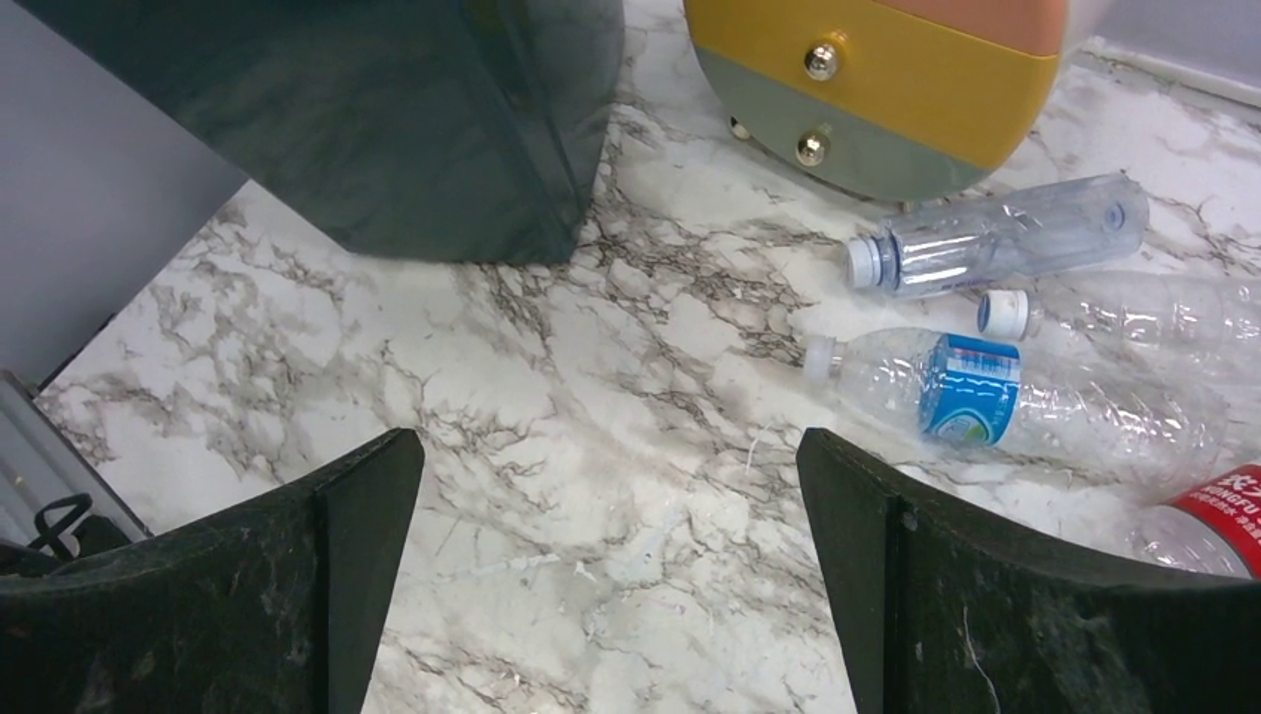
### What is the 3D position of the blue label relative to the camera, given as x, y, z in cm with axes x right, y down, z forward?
(18.9, 1.8, 36.1)

